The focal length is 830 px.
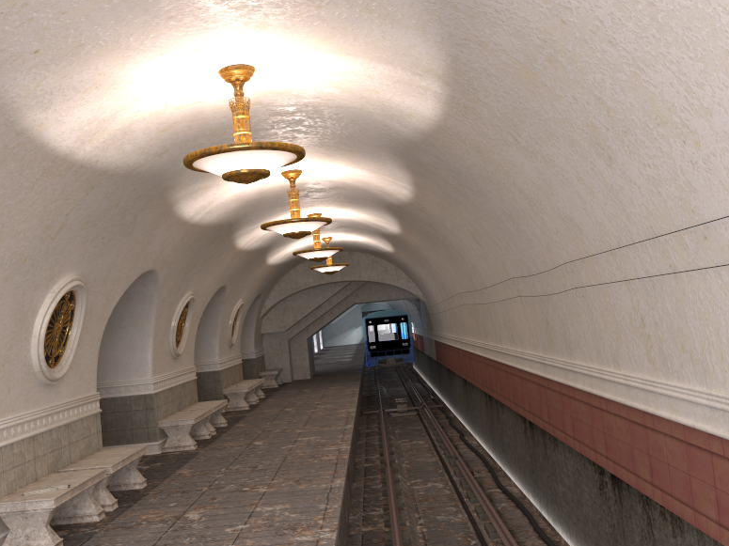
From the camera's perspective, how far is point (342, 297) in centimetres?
2763

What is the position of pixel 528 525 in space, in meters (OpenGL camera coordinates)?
(2.12, -3.28, -10.91)

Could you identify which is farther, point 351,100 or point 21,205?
point 351,100

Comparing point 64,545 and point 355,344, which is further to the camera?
point 355,344

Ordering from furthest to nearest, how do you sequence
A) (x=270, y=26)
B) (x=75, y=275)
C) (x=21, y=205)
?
(x=75, y=275)
(x=21, y=205)
(x=270, y=26)

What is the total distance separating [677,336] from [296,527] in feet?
13.0

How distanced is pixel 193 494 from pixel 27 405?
224cm

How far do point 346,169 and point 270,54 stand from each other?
4.98 meters

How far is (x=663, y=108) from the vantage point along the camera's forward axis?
4120 mm

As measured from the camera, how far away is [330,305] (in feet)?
90.6

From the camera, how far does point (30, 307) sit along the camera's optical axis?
829cm

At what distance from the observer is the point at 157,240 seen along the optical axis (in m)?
11.3

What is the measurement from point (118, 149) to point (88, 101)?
4.38ft

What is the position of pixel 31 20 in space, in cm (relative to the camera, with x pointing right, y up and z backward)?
(-199, 151, -492)

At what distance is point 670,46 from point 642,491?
404 cm

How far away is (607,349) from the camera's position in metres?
7.08

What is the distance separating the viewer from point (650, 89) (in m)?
4.09

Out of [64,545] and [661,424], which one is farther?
[64,545]

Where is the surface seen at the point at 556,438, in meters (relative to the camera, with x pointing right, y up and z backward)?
(2.29, -1.98, -10.08)

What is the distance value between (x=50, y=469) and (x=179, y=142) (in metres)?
3.81

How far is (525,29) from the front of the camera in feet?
15.0

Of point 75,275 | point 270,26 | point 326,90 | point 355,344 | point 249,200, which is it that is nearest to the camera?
point 270,26

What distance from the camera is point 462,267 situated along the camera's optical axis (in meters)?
14.1
